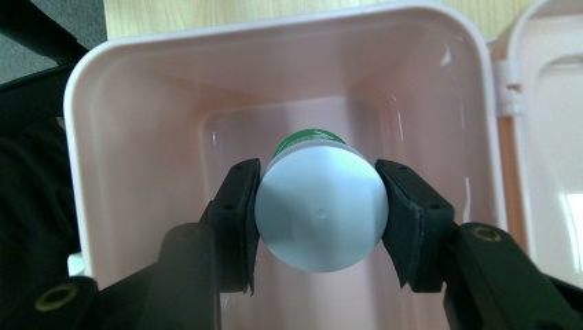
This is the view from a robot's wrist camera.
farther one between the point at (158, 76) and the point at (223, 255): point at (158, 76)
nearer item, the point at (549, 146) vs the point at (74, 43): point at (549, 146)
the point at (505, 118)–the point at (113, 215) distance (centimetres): 16.1
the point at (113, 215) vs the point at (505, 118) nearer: point at (505, 118)
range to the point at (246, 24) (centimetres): 11.4
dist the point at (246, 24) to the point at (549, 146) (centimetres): 14.4
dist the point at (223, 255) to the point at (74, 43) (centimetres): 49.8
